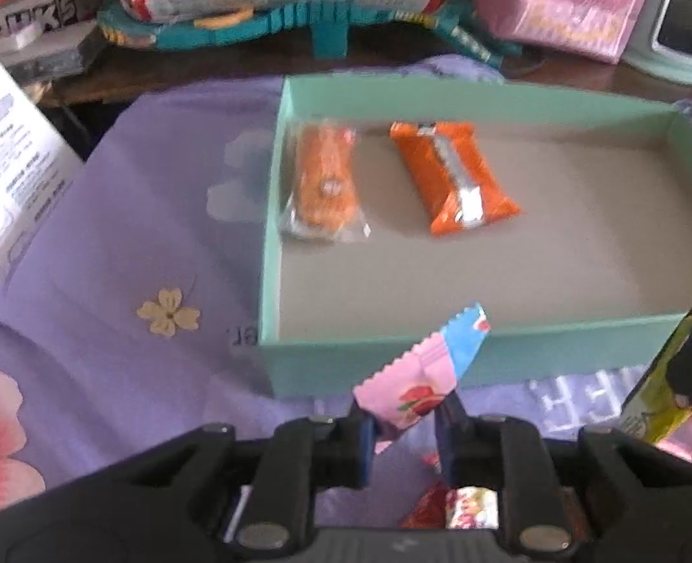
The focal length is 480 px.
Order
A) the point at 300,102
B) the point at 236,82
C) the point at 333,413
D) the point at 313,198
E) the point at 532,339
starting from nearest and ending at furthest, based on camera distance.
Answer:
the point at 532,339, the point at 333,413, the point at 313,198, the point at 300,102, the point at 236,82

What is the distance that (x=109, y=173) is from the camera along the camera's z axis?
36.9cm

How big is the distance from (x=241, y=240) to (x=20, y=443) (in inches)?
7.81

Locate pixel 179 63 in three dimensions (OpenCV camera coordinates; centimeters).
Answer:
(-19.0, -23.9, 47.3)

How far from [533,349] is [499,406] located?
0.043m

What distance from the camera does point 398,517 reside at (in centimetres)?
21.2

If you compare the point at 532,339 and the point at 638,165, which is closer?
the point at 532,339

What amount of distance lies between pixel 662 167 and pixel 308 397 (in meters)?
0.399

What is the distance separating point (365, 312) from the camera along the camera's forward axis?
285 mm

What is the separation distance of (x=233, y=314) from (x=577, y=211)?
266mm

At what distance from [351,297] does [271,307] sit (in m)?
0.063

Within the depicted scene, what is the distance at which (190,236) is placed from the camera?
0.323 metres

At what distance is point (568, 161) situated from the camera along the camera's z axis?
0.383 metres

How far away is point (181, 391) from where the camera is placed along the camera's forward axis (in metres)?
0.248

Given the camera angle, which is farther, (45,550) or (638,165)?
(638,165)

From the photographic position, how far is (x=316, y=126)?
1.132ft

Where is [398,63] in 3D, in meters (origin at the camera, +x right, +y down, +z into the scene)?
(0.052, -0.231, 0.470)

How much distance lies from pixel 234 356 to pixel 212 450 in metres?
0.183

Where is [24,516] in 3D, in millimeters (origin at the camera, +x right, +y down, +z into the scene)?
(-53, 37, 57)

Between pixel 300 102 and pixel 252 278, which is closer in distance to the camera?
pixel 252 278

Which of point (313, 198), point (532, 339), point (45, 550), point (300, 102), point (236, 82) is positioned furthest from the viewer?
point (236, 82)

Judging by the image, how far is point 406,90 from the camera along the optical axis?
36.4cm

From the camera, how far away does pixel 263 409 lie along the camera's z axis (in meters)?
0.244
